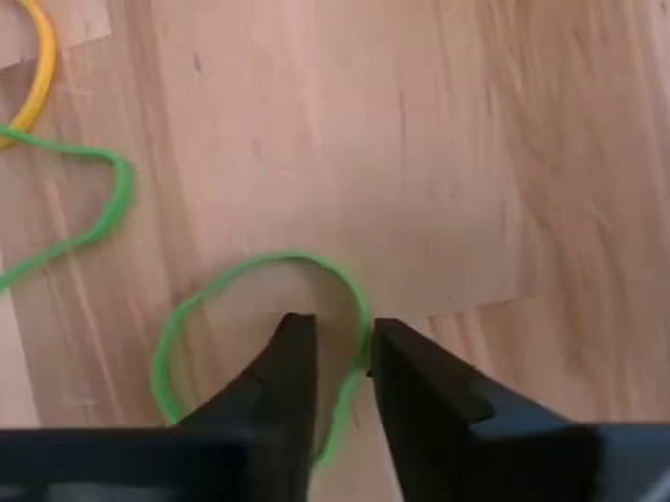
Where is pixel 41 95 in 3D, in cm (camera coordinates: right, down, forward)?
(-7.3, -3.9, 10.8)

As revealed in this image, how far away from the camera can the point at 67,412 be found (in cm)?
11.1

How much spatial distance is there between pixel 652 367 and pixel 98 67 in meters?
0.147

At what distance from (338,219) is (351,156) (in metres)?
0.015

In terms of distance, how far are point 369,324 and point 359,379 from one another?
0.013 meters

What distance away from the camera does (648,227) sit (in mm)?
103

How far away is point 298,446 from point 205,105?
7.9 centimetres

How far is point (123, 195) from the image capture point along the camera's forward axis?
0.355 feet

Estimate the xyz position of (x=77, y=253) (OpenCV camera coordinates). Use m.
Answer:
(-0.065, 0.001, 0.109)

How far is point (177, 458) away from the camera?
0.113 ft

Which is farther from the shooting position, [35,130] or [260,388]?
[35,130]

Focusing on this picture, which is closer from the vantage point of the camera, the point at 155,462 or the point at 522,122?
the point at 155,462

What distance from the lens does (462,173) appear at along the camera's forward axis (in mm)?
104

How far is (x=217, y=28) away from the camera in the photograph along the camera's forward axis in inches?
4.16

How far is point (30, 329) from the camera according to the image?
111mm

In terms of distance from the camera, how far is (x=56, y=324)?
0.110m

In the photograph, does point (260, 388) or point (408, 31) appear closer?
point (260, 388)

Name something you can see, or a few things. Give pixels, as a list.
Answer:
- green rubber band (257,347)
